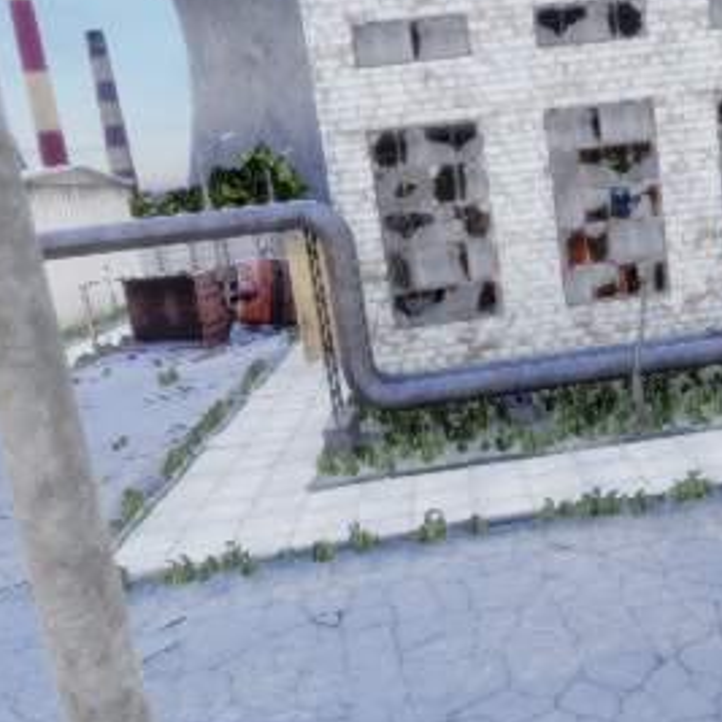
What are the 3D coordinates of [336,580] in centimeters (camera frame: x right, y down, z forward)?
(-25, 313, 1278)

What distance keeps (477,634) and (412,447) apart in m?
7.92

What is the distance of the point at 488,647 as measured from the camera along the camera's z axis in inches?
396

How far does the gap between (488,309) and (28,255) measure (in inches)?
1174

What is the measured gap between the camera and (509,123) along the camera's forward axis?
70.8 feet

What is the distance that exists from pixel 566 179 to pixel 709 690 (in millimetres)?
33761

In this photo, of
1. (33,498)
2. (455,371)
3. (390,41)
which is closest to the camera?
(33,498)

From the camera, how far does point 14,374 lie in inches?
184

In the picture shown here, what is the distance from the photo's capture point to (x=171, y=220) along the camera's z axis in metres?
18.4

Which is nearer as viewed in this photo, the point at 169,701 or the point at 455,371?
the point at 169,701

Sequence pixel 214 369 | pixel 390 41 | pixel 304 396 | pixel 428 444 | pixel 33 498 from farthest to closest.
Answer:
pixel 390 41 → pixel 214 369 → pixel 304 396 → pixel 428 444 → pixel 33 498

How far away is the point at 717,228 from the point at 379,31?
54.9ft

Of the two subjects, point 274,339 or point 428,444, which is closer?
point 428,444

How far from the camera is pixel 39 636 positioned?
42.4 feet

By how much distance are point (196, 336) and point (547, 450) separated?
25538 millimetres

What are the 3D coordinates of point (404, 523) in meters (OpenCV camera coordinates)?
(0.80, 2.65, 14.41)

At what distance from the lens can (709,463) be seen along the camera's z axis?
14350 mm

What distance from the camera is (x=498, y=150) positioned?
2172 centimetres

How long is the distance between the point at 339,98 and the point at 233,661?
14.8 meters

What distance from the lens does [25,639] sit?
42.5 feet

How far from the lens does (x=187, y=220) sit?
60.1ft

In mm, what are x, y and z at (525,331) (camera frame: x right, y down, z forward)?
(4460, -809, 22569)

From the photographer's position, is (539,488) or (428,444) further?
(428,444)
